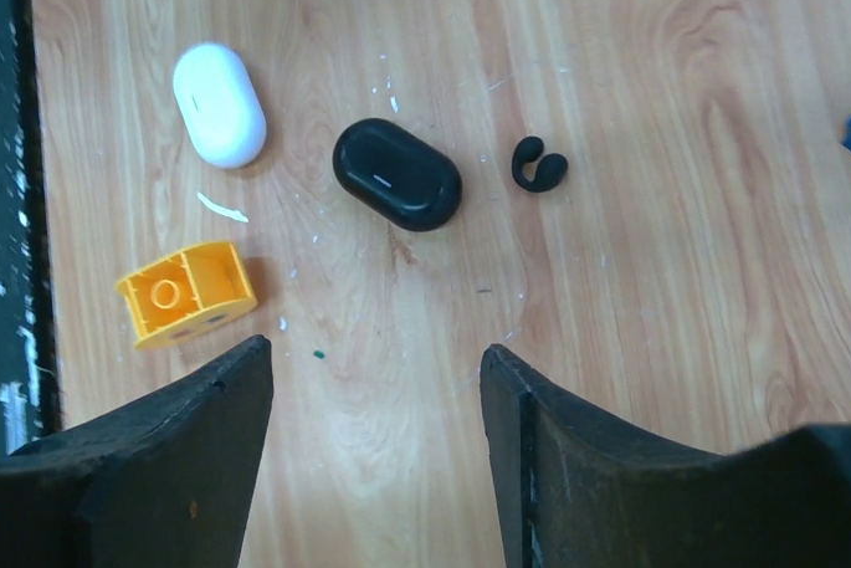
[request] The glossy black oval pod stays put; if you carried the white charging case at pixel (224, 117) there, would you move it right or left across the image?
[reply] right
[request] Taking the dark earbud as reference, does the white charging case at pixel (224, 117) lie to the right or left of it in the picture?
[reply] left
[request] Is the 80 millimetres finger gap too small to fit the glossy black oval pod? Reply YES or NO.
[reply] NO
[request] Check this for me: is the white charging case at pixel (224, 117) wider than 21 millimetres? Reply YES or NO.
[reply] YES
